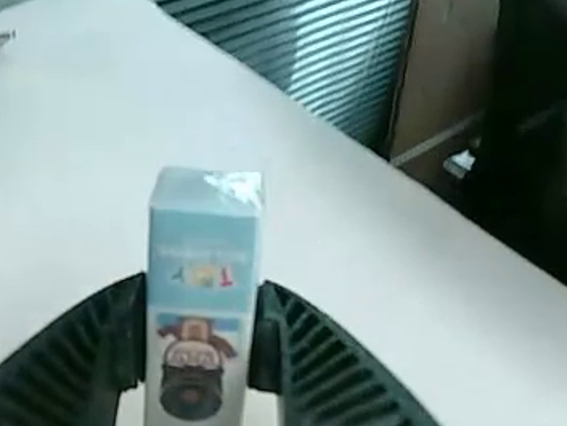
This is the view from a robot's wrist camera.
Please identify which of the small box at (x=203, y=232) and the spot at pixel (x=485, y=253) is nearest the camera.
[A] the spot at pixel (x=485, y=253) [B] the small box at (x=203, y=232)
B
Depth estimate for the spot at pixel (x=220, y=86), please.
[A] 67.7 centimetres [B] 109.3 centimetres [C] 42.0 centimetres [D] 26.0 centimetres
A
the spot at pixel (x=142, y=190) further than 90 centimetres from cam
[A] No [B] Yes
A
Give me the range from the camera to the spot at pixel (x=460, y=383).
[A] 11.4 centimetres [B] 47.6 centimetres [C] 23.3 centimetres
B
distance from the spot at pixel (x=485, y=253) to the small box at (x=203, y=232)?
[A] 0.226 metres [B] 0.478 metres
B
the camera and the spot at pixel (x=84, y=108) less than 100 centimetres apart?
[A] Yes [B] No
A
